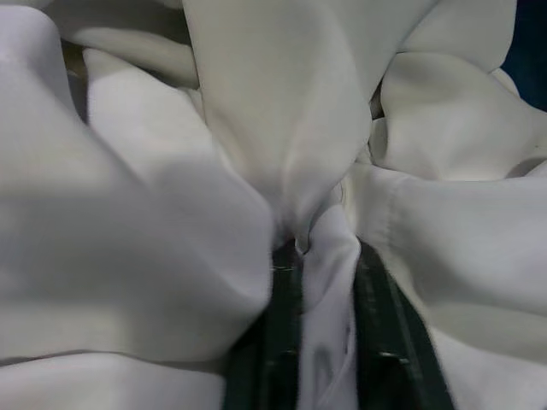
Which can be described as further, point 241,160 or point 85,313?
point 241,160

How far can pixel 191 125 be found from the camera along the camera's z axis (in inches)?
3.35

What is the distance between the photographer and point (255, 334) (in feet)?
0.217

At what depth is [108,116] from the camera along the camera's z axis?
0.082 metres

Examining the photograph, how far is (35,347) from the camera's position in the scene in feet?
0.226

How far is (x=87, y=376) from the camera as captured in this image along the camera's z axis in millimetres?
66

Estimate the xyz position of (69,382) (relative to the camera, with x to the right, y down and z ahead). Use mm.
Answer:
(-39, 33, 65)

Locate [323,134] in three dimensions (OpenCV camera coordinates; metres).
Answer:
(0.011, -0.017, 0.086)

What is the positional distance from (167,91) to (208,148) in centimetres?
2.0

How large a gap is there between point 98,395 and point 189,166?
4.8 centimetres

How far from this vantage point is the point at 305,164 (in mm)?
85

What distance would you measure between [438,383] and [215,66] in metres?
0.083

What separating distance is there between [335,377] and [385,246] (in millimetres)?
38

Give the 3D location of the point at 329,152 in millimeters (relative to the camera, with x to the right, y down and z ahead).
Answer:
(13, -13, 86)

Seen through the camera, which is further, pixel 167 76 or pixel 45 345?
pixel 167 76

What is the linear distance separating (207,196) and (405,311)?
1.90 inches

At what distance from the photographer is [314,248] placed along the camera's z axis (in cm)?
8.3

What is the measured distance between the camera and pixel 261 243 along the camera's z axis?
79 mm

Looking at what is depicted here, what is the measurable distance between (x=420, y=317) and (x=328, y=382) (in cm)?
2.2

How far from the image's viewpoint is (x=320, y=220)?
85 millimetres
